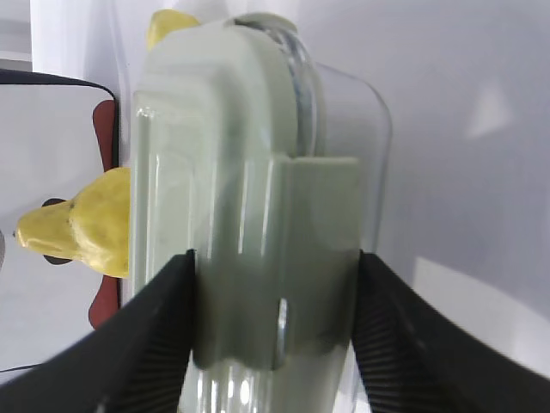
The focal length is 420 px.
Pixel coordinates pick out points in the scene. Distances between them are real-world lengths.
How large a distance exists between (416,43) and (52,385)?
0.408 ft

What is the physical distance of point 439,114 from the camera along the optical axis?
12.4cm

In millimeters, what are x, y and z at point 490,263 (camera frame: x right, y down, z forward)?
(58, 20, 116)

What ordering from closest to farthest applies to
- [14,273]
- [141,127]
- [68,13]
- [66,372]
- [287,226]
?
[66,372]
[287,226]
[141,127]
[14,273]
[68,13]

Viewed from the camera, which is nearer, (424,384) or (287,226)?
(424,384)

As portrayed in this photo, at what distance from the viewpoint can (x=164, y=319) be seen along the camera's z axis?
0.09 metres

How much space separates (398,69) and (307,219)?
0.07m

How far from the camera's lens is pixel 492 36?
4.37 inches

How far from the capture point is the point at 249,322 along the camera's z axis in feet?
0.32

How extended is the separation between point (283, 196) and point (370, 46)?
78 millimetres

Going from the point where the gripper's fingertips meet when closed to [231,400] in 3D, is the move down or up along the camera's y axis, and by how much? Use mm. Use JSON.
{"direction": "down", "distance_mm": 27}

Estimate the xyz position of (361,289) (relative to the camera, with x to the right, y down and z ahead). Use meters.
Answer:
(0.021, 0.024, 0.104)

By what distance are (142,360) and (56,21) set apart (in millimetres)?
575

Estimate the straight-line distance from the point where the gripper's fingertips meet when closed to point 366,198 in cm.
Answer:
4.5

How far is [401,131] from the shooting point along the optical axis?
13.5 cm

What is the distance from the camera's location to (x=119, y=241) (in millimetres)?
235

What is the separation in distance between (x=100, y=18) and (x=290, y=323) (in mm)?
378

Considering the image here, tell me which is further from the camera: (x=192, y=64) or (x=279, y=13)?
(x=279, y=13)

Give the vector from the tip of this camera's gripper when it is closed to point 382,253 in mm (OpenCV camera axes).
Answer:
(38, -4, 24)

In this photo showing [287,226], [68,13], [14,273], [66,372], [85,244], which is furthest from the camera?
[68,13]

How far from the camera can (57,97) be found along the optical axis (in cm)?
33.1

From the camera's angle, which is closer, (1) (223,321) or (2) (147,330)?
(2) (147,330)

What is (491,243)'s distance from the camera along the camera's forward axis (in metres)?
0.12

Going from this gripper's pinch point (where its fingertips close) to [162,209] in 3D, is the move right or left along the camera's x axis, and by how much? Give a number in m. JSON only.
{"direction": "left", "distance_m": 0.035}

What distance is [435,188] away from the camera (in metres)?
0.13

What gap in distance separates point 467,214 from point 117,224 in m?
0.18

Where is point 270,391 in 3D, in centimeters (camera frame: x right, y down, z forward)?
(-0.2, 4.7, 9.9)
